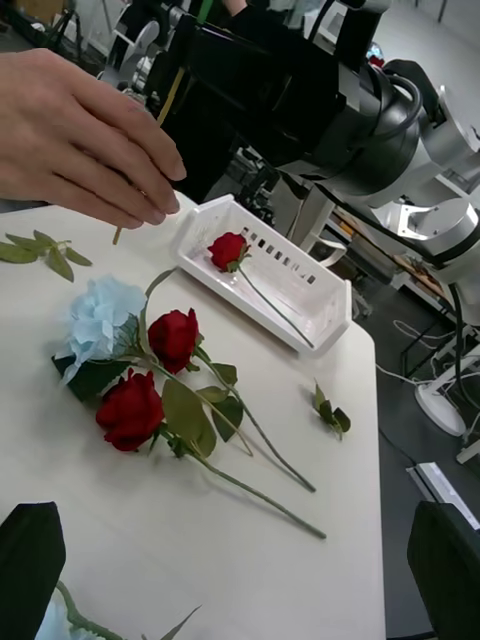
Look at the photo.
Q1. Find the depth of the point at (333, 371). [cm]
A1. 81.9 cm

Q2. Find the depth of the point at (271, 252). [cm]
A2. 96.0 cm

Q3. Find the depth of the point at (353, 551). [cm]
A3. 48.4 cm

